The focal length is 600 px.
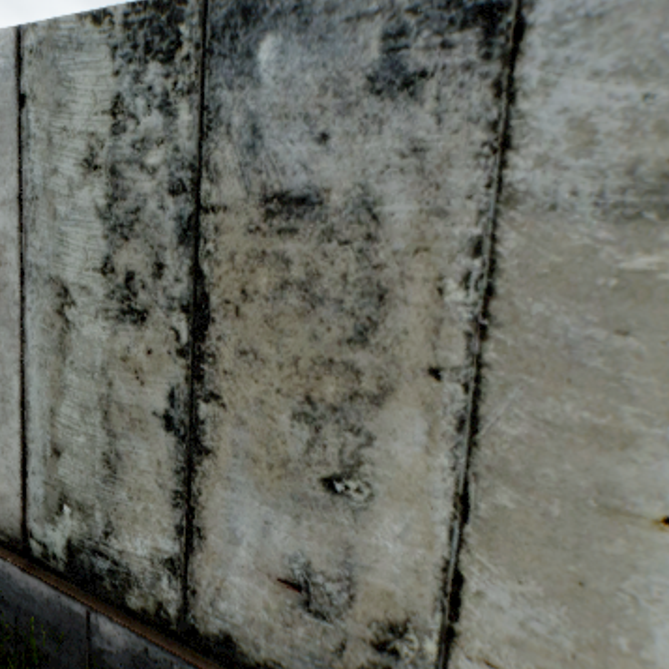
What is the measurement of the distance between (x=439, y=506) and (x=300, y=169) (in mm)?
1344

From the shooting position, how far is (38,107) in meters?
2.91

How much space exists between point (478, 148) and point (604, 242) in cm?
48

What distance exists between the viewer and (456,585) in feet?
7.23

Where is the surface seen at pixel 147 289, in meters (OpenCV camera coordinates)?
(-0.88, -0.21, 2.71)

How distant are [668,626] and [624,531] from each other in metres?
0.30

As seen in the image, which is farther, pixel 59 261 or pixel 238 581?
pixel 59 261

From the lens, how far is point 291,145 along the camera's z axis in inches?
90.0

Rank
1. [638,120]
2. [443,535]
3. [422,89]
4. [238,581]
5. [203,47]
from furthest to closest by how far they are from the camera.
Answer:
[238,581] → [203,47] → [443,535] → [422,89] → [638,120]

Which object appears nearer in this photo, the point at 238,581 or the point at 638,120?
the point at 638,120

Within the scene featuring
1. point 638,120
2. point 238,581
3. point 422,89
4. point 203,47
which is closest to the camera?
point 638,120

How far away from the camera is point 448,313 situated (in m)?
2.10

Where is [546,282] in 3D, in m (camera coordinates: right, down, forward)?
(0.65, -0.17, 1.95)

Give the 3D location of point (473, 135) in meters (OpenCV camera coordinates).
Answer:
(0.44, -0.65, 1.99)

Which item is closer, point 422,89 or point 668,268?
point 668,268

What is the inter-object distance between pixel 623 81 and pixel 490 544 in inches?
59.4

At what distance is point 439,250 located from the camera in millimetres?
2082

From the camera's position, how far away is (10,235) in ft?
10.3

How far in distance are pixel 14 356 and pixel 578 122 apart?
2983mm

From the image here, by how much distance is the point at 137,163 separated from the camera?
265 cm

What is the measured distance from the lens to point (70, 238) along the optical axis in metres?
2.91

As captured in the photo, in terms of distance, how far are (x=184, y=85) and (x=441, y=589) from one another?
224 cm

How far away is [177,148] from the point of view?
2538 millimetres
